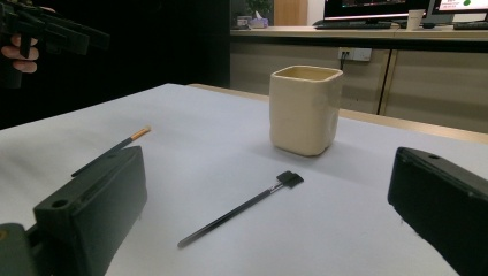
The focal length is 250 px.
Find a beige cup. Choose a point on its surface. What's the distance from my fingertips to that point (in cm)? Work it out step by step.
Where the fingertips would meet: at (263, 151), depth ~ 11.2 cm
Beige cup: at (305, 86), depth ~ 30.7 cm
Forward = object depth - fingertip depth = 30.7 - 11.2 = 19.5 cm
Right of the fingertips ~ 6.7 cm
Down from the fingertips ~ -6.9 cm
Total distance = sqrt(forward**2 + right**2 + down**2) = sqrt(19.5**2 + 6.7**2 + (-6.9)**2) = 21.7 cm
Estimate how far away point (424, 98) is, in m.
1.312
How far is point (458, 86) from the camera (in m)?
1.206
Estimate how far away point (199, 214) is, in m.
0.262
